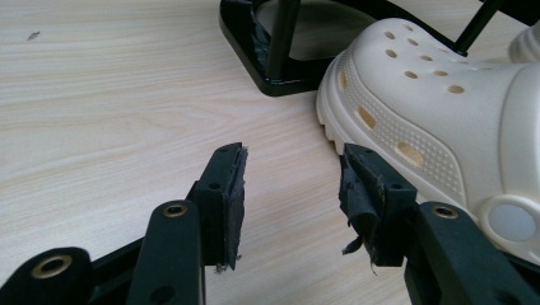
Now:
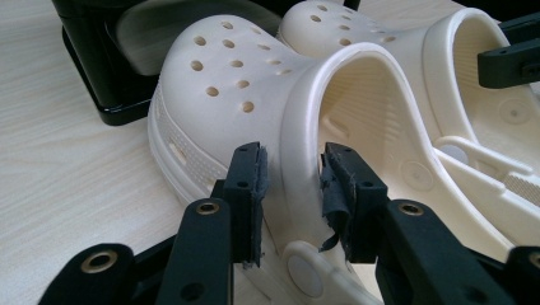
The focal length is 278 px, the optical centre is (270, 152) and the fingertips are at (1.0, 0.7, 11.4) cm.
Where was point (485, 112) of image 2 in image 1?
out of view
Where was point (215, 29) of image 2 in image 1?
[400, 29]
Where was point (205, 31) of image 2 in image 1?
[392, 28]
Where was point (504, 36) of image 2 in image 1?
out of view
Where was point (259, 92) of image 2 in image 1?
[464, 79]
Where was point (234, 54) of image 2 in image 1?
[421, 50]
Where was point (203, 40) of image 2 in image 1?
[391, 35]
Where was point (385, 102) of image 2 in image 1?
out of view
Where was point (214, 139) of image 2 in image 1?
[419, 109]
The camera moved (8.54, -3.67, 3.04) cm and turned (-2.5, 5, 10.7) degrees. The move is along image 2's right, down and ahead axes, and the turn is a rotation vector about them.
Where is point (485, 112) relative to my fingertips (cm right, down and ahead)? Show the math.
In image 1: out of view, so can't triangulate
Depth by eye ≈ 18.3 cm
Right of the camera ≈ 14.4 cm
Down from the camera ≈ -2.7 cm
From the fingertips = (right, down, depth) - fingertips = (14.4, -2.7, 18.3) - (1.0, 0.7, 11.4) = (13.4, -3.4, 6.9) cm
Between the fingers? no
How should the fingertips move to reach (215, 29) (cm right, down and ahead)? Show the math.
In image 1: (400, 29)
Lens distortion: small
Corrected for the turn = (400, 29) rotated by (2.5, -5, -10.7) degrees = (349, -1)
Parallax in x = 349 - 215 = 134 px
Pixels from centre = 349 - 270 = 79 px
Depth = (focal length · move right - pixels from centre · move ahead) / parallax = (278 · 8.54 - 79 · 3.04) / 134 = (2374.12 - 240.16) / 134 = 2133.96 / 134 = 15.9 cm
Right of the camera = (x - centre x) · depth / focal length = (215 - 270) · 15.9 / 278 = -3.1 cm
Down from the camera = (y - centre y) · depth / focal length = (29 - 152) · 15.9 / 278 = -7.0 cm
From the fingertips = (right, down, depth) - fingertips = (-3.1, -7.0, 15.9) - (1.0, 0.7, 11.4) = (-4.1, -7.7, 4.5) cm
Between the fingers? no
